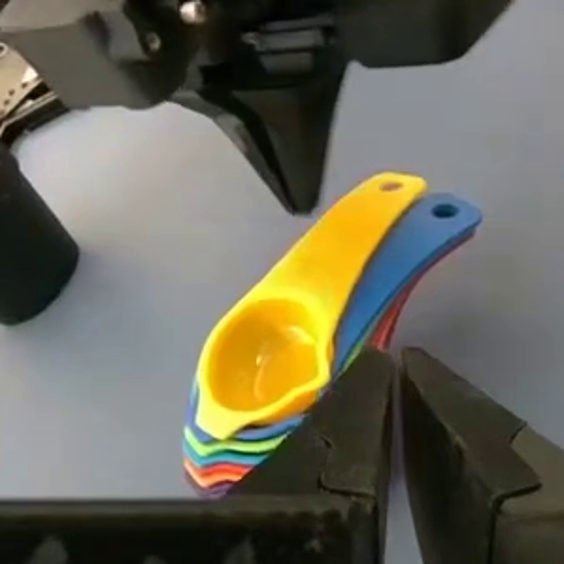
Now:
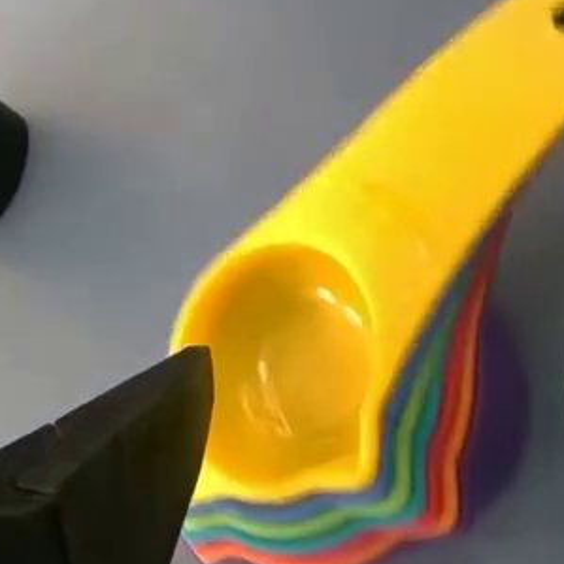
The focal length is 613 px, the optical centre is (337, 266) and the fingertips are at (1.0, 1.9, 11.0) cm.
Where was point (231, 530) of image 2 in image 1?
[229, 452]
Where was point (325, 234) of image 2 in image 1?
[288, 287]
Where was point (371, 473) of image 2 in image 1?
[325, 381]
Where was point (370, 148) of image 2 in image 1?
[307, 243]
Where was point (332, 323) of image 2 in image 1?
[292, 343]
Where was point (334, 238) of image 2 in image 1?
[293, 288]
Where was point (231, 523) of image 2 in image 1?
[230, 446]
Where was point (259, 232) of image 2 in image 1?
[250, 295]
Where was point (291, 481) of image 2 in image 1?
[281, 399]
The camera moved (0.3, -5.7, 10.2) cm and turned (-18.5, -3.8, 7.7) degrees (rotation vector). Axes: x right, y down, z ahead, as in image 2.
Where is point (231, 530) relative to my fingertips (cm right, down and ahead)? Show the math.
Same point in image 1: (229, 452)
Lens distortion: small
Corrected for the turn = (229, 452) rotated by (18.5, 3.8, -7.7) degrees = (286, 258)
Parallax in y = 258 − 530 = -272 px
Pixels from centre = 258 − 266 = -8 px
Depth = (focal length × move down − pixels from centre × move ahead) ÷ parallax = (613 × (-5.7) − (-8) × 10.2) ÷ (-272) = (-3494.1 − (-81.6)) ÷ (-272) = -3412.5 ÷ (-272) = 12.5 cm
Right of the camera = (x − centre x) × depth ÷ focal length = (231 − 337) × 12.5 ÷ 613 = -2.2 cm
Down from the camera = (y − centre y) × depth ÷ focal length = (530 − 266) × 12.5 ÷ 613 = 5.4 cm
Offset = (right, down, depth) − fingertips = (-2.2, 5.4, 12.5) − (1.0, 1.9, 11.0) = (-3.2, 3.5, 1.5) cm
Is that point where the fingertips would close? no
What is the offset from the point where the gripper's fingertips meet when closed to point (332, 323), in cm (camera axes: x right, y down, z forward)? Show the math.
Same point in image 1: (292, 343)
Lens distortion: small
Corrected for the turn = (292, 343) rotated by (18.5, 3.8, -7.7) degrees = (330, 146)
Parallax in y = 146 − 323 = -177 px
Pixels from centre = 146 − 266 = -120 px
Depth = (focal length × move down − pixels from centre × move ahead) ÷ parallax = (613 × (-5.7) − (-120) × 10.2) ÷ (-177) = (-3494.1 − (-1224)) ÷ (-177) = -2270.1 ÷ (-177) = 12.8 cm
Right of the camera = (x − centre x) × depth ÷ focal length = (332 − 337) × 12.8 ÷ 613 = -0.1 cm
Down from the camera = (y − centre y) × depth ÷ focal length = (323 − 266) × 12.8 ÷ 613 = 1.2 cm
Offset = (right, down, depth) − fingertips = (-0.1, 1.2, 12.8) − (1.0, 1.9, 11.0) = (-1.1, -0.7, 1.8) cm
Is that point where the fingertips would close? no
